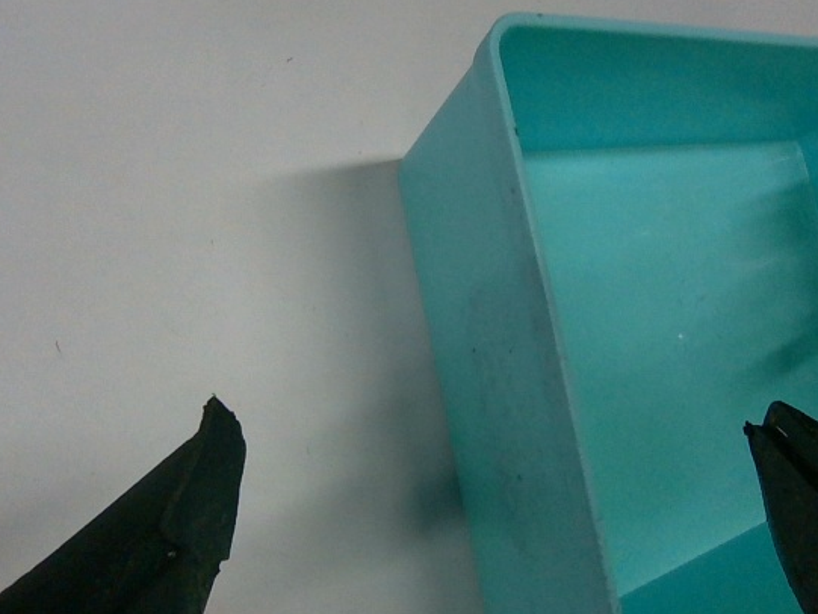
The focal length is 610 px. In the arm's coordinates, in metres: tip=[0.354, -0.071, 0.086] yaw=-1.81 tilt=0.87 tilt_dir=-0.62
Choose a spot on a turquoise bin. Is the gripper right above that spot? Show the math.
Turquoise bin: pixel (649, 207)
Going straight down, the gripper lands at: (317, 448)
Gap right in the picture ≈ 0.177 m
Gap up in the picture ≈ 0.126 m
Picture right, in the arm's axes = (cos(yaw), sin(yaw)) = (cos(-1.81), sin(-1.81)) = (-0.237, -0.972)
Picture up, in the arm's axes = (-sin(yaw), cos(yaw)) = (0.972, -0.237)
Move = gap right × picture right + gap up × picture up = 0.177 × (-0.237, -0.972) + 0.126 × (0.972, -0.237) = (0.081, -0.202) m
Target = tip + move = (0.354, -0.071) + (0.081, -0.202) = (0.435, -0.273) m
Distance to move = √(0.081² + (-0.202)²) = 0.218 m
Lined up (within 0.02 m)? 0.218 ≥ 0.02, so no
